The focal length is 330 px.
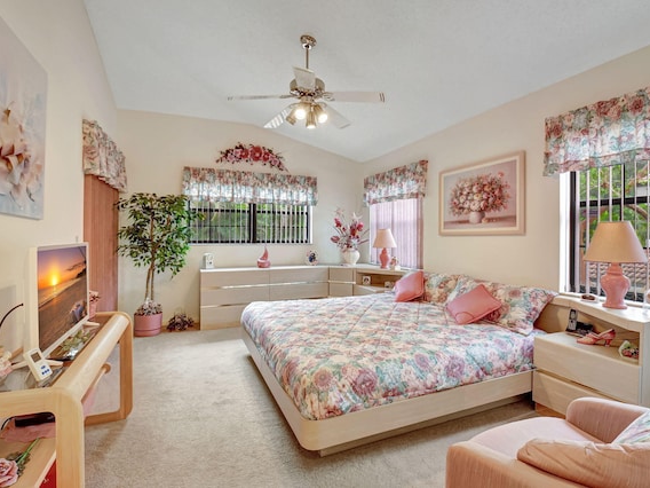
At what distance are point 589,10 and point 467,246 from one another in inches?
88.2

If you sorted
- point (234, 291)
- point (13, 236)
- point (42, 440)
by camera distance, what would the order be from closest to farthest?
point (42, 440), point (13, 236), point (234, 291)

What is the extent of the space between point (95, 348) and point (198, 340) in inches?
103

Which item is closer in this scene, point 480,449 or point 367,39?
point 480,449

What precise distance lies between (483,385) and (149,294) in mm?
4282

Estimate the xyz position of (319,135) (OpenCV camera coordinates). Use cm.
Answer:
(-8, -168, 516)

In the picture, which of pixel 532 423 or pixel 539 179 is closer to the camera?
pixel 532 423

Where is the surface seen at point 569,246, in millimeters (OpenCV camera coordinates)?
(2108, 25, 2840)

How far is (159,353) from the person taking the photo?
3715 mm

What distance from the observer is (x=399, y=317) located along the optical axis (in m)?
3.07

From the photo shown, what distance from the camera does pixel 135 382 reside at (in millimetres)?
2979

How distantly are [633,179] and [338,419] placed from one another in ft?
8.94

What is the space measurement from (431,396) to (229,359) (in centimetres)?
223

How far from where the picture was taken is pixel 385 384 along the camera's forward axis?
196 centimetres

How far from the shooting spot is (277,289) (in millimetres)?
4966

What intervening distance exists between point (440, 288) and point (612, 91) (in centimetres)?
223

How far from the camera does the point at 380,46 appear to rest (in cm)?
279

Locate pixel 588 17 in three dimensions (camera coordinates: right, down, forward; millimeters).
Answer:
(1690, -1447, 2109)

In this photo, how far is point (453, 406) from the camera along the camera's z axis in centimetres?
217

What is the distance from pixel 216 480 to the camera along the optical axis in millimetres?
1773

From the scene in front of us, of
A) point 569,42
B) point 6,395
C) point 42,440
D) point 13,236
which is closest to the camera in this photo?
point 6,395

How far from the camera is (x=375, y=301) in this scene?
148 inches

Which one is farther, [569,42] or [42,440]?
[569,42]
